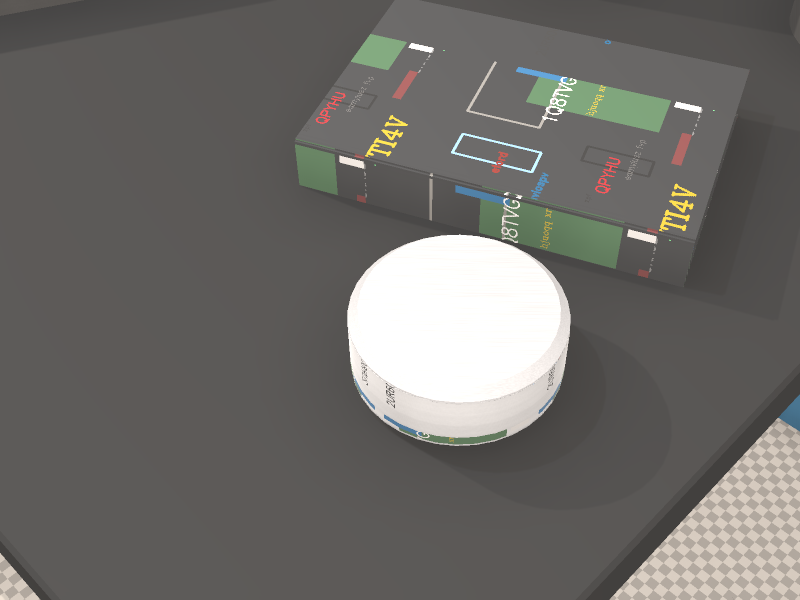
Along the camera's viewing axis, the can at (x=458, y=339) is sixteen inches out.
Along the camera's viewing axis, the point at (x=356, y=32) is twenty-four inches out.
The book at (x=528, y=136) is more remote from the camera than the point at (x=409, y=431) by three inches.
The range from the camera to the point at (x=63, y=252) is nineteen inches.
